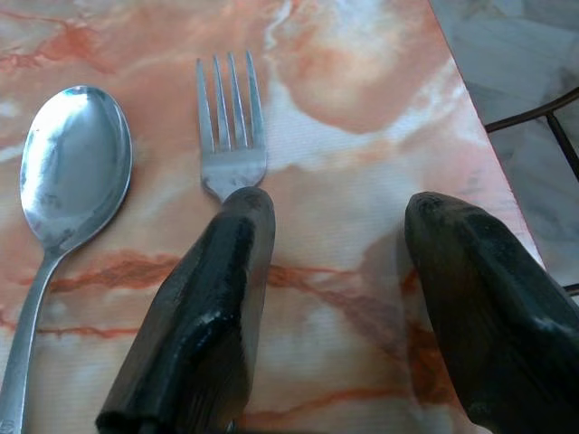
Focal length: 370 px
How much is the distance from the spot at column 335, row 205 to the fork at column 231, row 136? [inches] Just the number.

1.9

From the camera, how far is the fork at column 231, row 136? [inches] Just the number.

5.2

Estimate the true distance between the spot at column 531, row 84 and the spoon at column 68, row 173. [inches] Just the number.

44.6

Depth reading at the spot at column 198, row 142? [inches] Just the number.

5.3

